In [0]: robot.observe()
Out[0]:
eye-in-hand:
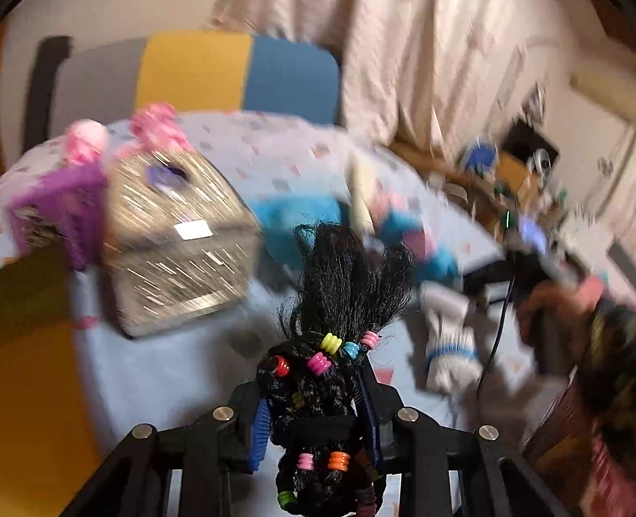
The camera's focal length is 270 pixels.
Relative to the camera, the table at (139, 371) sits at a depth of 6.3 in.
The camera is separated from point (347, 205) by 13.2 in.
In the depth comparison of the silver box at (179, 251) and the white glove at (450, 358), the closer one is the silver box.
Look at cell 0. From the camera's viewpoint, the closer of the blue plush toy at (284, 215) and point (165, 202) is point (165, 202).
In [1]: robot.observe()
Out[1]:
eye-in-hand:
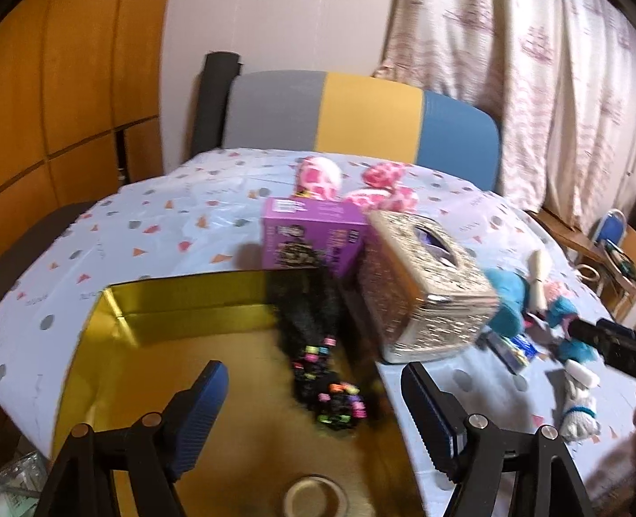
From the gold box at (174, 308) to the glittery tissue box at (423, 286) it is 10.6 in.
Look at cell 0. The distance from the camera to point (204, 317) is 8.6 in.
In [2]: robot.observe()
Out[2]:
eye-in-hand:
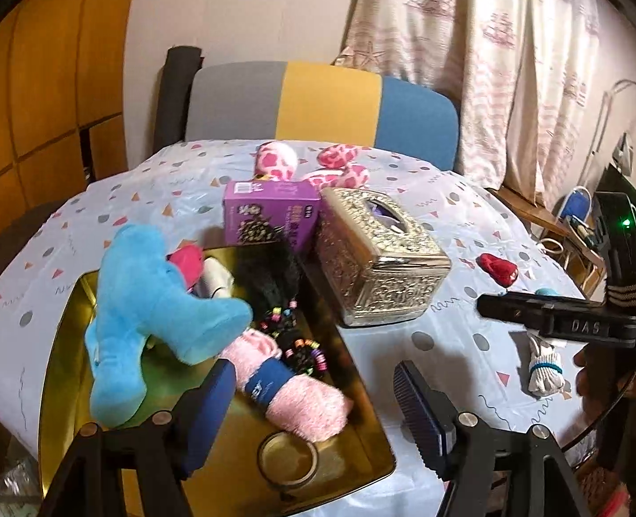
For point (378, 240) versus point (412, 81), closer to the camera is point (378, 240).
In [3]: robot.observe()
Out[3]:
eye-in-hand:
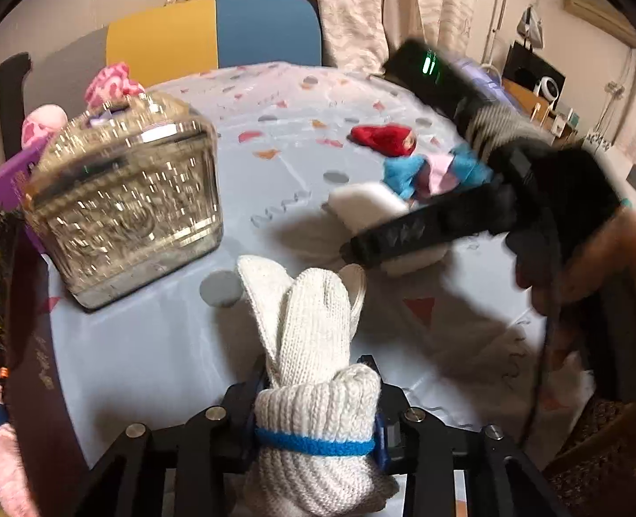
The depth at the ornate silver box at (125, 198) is 4.5 in.
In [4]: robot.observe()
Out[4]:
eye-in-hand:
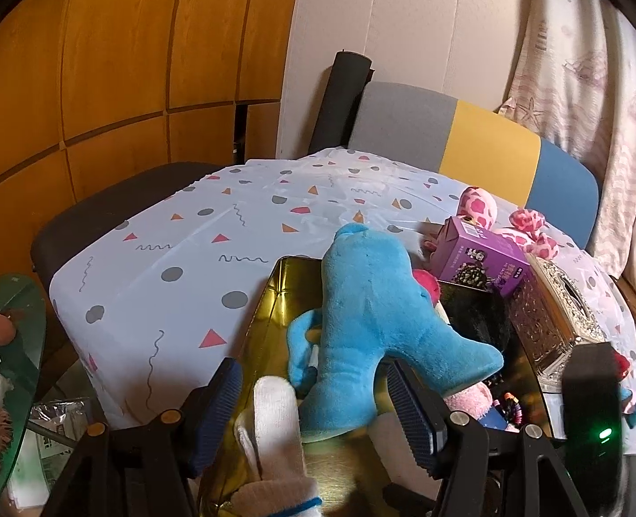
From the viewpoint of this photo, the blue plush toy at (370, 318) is 7.5 in away.
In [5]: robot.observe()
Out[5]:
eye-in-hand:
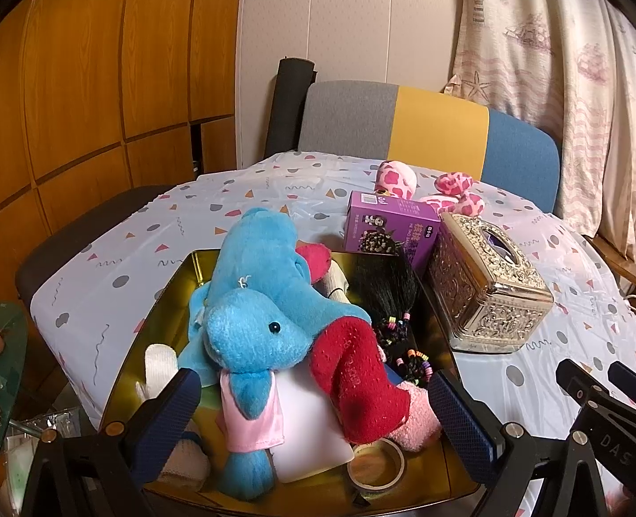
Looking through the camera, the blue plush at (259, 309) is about 6.6 in away.
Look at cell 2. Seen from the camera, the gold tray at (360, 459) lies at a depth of 7.0 in.
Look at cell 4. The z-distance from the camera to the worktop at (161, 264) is 13.1 in.
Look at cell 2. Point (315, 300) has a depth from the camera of 10.3 in.
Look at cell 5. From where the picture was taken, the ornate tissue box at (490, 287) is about 8.7 in away.
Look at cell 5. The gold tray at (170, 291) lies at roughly 10.4 in from the camera.
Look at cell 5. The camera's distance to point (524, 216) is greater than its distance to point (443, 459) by 17.2 in.
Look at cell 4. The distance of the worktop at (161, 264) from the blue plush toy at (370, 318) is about 11.5 in.
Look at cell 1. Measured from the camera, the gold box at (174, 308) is 11.3 in away.
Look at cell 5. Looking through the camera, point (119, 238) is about 18.0 in away.
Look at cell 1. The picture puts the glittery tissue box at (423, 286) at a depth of 8.8 in.
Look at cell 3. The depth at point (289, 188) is 10.0 in.
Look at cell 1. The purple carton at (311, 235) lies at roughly 11.9 in from the camera.
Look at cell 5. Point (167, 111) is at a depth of 34.8 in.
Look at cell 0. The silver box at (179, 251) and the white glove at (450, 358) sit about 9.2 in from each other.
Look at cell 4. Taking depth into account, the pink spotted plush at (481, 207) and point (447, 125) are 27.0 in apart.
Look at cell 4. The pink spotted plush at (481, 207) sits 14.6 in from the camera.
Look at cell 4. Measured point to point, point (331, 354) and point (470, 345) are 4.1 in apart.
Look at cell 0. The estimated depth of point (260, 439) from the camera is 2.8 in.
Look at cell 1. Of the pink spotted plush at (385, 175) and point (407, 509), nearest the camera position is point (407, 509).
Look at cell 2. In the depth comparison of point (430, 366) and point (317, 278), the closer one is point (430, 366).
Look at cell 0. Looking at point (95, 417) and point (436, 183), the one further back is point (436, 183).
